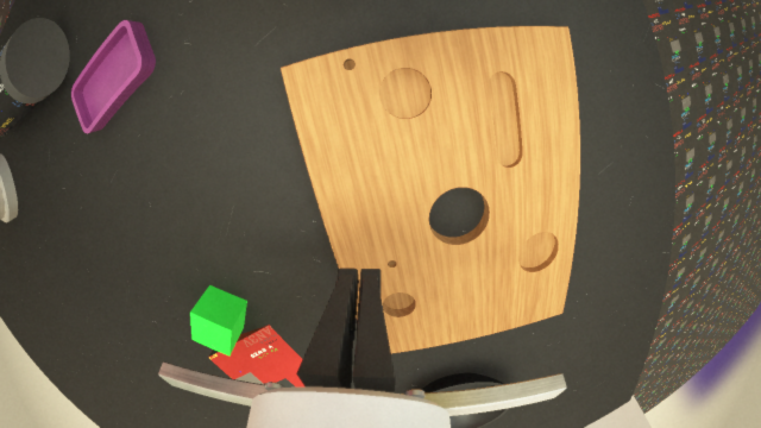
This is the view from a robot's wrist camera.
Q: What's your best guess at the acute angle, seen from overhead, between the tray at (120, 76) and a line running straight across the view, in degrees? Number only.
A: 24
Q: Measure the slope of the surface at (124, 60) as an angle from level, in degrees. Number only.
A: 0
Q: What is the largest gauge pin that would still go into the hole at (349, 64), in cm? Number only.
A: 0.6
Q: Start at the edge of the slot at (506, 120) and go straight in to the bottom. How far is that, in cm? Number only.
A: 0.4
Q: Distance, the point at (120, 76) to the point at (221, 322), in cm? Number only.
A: 17.9
